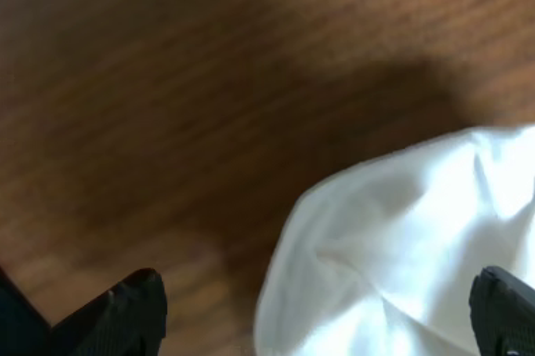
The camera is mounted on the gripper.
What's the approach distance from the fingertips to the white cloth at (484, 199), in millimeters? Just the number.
22
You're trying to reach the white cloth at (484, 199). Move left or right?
right
